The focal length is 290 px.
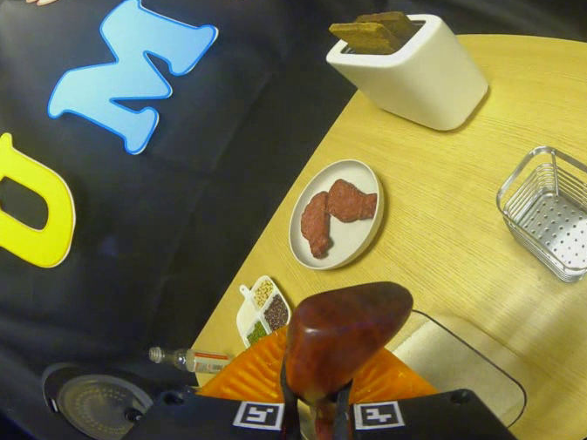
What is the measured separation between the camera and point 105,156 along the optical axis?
1.745 ft

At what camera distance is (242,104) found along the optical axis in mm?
622

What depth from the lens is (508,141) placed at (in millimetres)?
270

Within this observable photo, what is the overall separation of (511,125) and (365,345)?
386 millimetres

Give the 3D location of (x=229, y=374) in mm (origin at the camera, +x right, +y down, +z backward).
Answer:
(-26, 68, -91)

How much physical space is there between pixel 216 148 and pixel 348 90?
1.398ft

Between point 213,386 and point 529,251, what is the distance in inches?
11.94

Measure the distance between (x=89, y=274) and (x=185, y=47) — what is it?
27.62 inches

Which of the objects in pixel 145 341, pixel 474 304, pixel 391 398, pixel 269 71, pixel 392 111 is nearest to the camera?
pixel 391 398

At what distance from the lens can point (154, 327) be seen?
718 mm

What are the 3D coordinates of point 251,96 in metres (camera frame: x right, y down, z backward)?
(-0.109, -0.347, -0.623)

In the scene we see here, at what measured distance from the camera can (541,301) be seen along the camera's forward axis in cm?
18.3

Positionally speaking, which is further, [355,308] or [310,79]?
[310,79]

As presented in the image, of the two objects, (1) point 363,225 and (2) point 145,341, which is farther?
(2) point 145,341

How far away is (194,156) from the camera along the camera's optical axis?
0.625 metres

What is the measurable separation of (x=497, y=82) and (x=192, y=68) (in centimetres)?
63.6

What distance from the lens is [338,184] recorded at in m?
0.496

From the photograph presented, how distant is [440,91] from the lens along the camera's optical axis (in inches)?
10.65

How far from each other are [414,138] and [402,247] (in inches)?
8.32

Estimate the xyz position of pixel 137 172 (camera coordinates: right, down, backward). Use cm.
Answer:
(-37.4, -12.5, -57.9)

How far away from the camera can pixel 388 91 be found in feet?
1.088

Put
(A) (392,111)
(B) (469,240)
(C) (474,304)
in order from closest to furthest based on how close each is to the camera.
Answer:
(C) (474,304) → (B) (469,240) → (A) (392,111)

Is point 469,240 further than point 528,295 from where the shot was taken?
Yes
